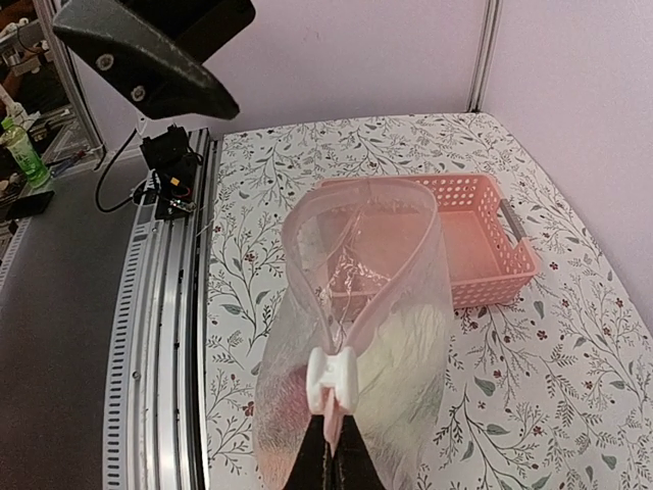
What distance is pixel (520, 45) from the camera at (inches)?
Its depth is about 25.0 in.

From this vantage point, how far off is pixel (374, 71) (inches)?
30.8 in from the camera.

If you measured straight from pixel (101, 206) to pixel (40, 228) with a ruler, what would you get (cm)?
~18.0 cm

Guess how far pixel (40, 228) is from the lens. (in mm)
Maybe 606 mm.

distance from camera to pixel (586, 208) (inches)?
Somewhere near 22.2 in.

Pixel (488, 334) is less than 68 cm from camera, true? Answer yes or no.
yes

